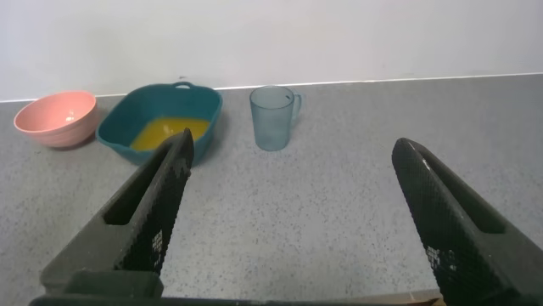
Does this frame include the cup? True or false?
true

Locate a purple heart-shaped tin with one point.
I can't find the purple heart-shaped tin in this picture.

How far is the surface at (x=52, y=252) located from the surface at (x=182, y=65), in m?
It's about 0.492 m.

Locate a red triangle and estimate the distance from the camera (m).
The camera can't see the red triangle from here.

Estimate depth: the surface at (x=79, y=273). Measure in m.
Close to 0.062 m.

